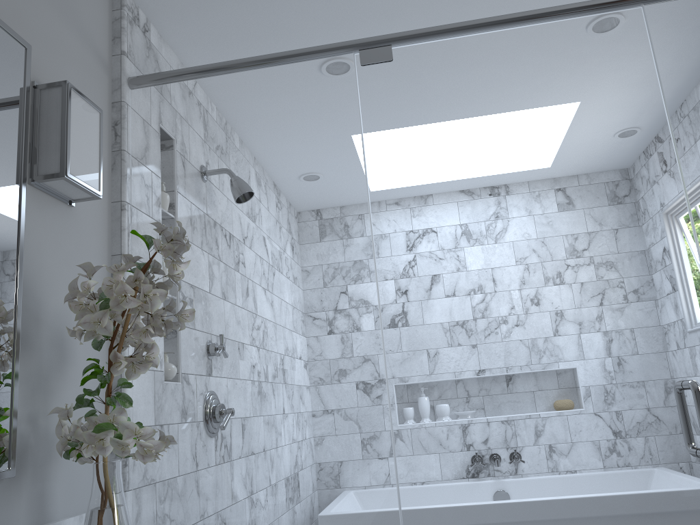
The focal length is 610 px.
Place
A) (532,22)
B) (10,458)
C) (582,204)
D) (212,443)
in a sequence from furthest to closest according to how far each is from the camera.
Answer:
(582,204) > (212,443) > (532,22) > (10,458)

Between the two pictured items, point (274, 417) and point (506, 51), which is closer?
point (274, 417)

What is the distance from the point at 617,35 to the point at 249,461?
4994mm

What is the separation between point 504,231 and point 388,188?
1.36 metres

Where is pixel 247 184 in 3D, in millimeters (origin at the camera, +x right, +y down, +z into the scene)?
(-976, -743, 5754)

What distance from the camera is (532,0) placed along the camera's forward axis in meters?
2.20

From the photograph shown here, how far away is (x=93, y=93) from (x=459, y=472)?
448 cm

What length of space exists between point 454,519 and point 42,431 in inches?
143

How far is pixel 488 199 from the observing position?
21.8 ft

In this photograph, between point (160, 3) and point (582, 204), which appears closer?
point (160, 3)

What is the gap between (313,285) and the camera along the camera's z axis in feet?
21.8

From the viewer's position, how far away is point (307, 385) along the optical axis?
6.02m

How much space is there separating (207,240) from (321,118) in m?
1.81

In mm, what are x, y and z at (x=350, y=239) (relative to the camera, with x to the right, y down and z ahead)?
(4, -257, 6807)

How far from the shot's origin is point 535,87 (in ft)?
19.4

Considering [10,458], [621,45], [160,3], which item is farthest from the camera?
[621,45]

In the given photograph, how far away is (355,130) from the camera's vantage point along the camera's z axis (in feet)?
20.9

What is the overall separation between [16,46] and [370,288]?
5.20 metres

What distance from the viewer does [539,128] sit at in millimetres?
6716

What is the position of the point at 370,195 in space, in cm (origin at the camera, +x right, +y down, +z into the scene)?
(24, -76, 689)

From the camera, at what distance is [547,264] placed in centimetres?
610

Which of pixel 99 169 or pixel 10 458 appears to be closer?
pixel 10 458

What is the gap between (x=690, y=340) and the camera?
5.17m
